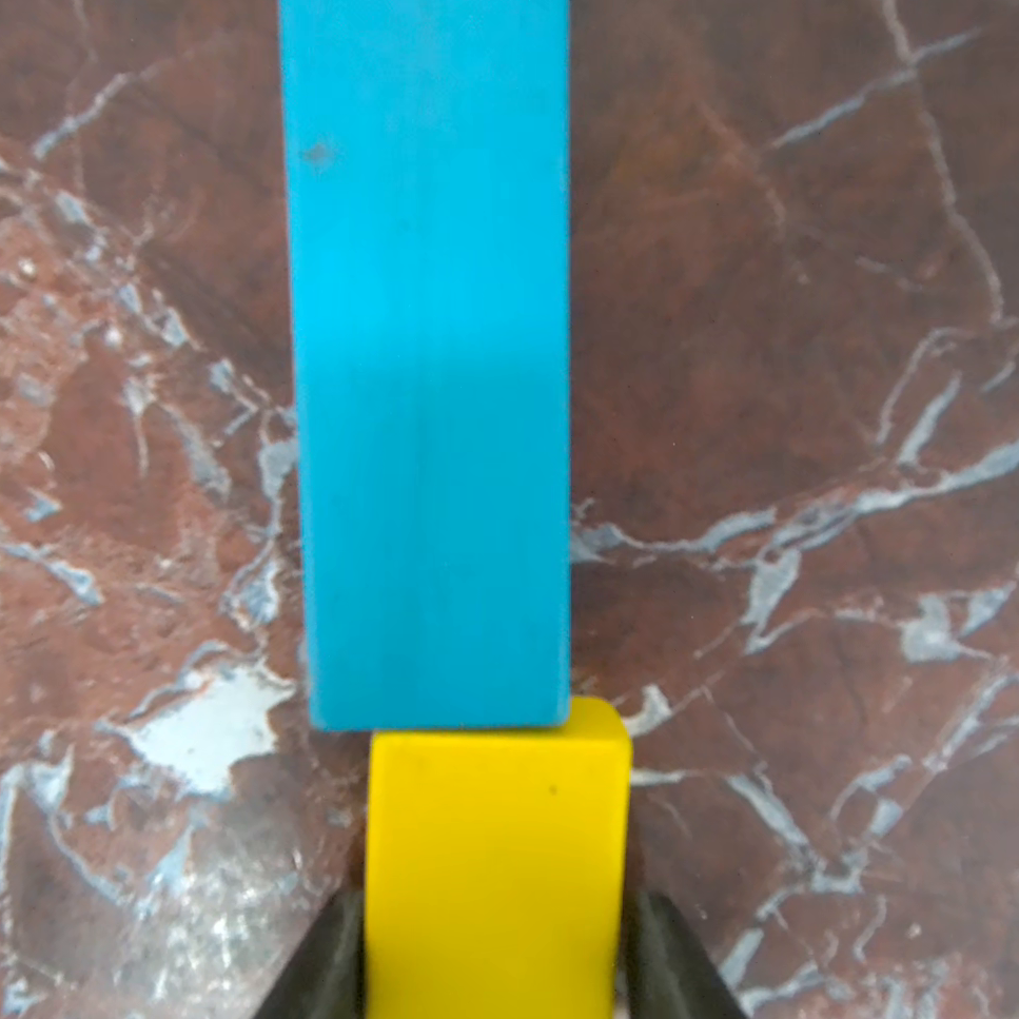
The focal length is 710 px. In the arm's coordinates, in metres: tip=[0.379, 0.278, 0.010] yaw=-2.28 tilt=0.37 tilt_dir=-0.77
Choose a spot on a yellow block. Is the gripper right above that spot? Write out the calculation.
Yellow block: pixel (492, 899)
Spot straight below the gripper: (501, 919)
Offset right in the image ≈ -0.002 m
Offset up in the image ≈ 0.011 m
Image right, in the arm's axes = (cos(yaw), sin(yaw)) = (cos(-2.28), sin(-2.28)) = (-0.651, -0.759)
Image up, in the arm's axes = (-sin(yaw), cos(yaw)) = (0.759, -0.651)
Move = offset right × image right + offset up × image up = -0.002 × (-0.651, -0.759) + 0.011 × (0.759, -0.651) = (0.010, -0.006) m
Goal = tip + move = (0.379, 0.278) + (0.010, -0.006) = (0.389, 0.272) m
Distance to move = √(0.010² + (-0.006)²) = 0.012 m
Lined up (within 0.02 m)? 0.012 < 0.02, so yes
